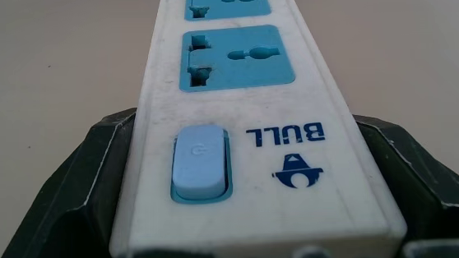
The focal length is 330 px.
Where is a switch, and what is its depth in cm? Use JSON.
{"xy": [199, 156], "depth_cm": 6.6}
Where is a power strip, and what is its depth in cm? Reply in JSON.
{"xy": [252, 166], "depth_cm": 6.8}
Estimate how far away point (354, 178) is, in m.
0.06
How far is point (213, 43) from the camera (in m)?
0.11
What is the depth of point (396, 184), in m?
0.07
